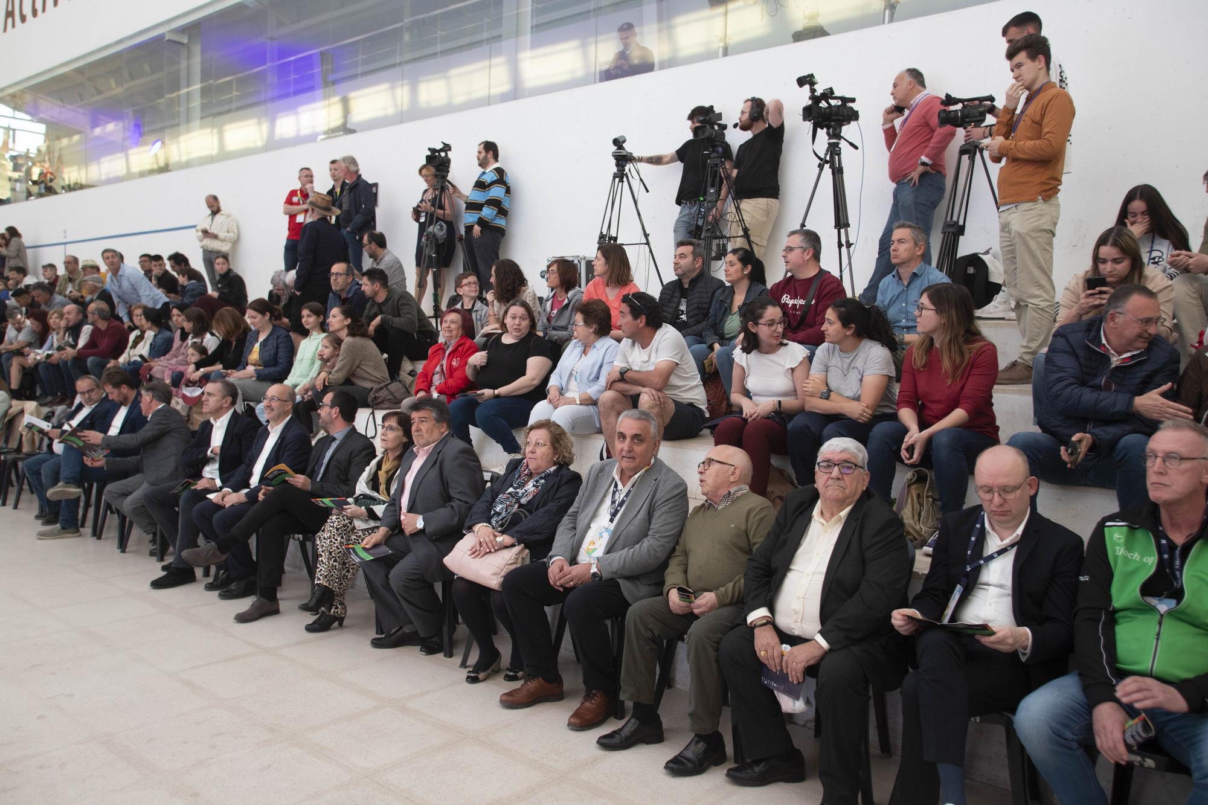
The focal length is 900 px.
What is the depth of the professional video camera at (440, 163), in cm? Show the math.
Opposite edges: (443, 142), (443, 179)
Real size ≈ 31.7 cm
Size in the image = 179 - 142 = 37 px
Distance from the camera = focal length × real size / size in the image = 900 × 31.7 / 37 = 771.1 cm
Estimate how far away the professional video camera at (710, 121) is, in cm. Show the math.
Opposite edges: (710, 105), (710, 141)
Real size ≈ 24.2 cm
Size in the image = 141 - 105 = 36 px
Distance from the camera = focal length × real size / size in the image = 900 × 24.2 / 36 = 605.0 cm
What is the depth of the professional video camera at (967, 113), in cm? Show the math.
Opposite edges: (938, 111), (993, 113)
Real size ≈ 29.0 cm
Size in the image = √((993 - 938)² + (113 - 111)²) = 55 px
Distance from the camera = focal length × real size / size in the image = 900 × 29.0 / 55 = 474.5 cm
